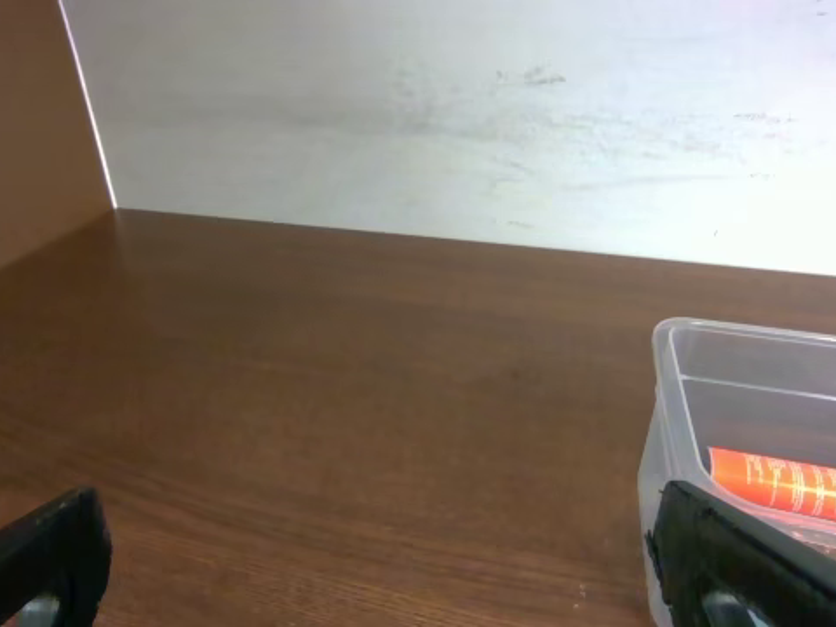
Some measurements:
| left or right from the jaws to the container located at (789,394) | Right |
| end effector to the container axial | 17.0 cm |
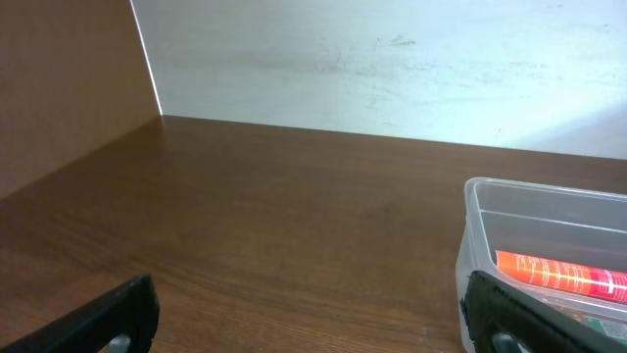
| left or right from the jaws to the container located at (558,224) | Right |
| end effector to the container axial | 16.7 cm |
